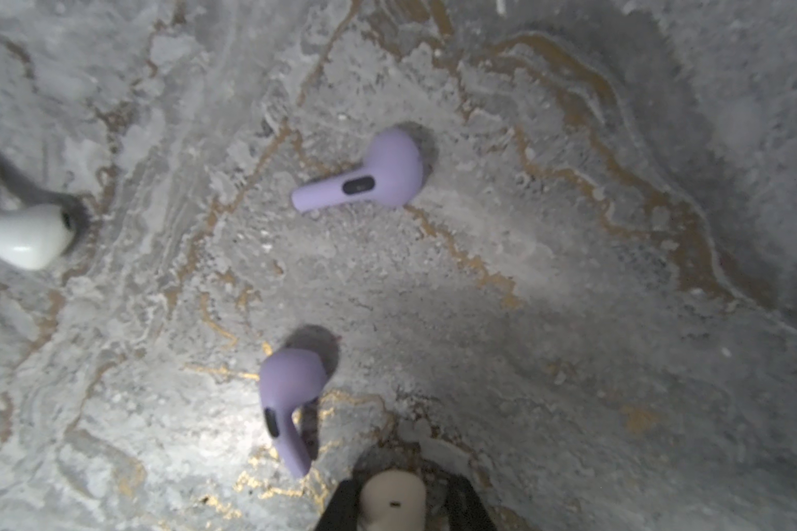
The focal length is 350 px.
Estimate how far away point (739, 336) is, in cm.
9.1
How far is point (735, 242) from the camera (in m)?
0.089
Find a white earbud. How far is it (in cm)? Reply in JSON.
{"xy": [25, 236], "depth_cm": 8.3}
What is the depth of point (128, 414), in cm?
9.7
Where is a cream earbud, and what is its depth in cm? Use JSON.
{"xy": [391, 497], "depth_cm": 8.9}
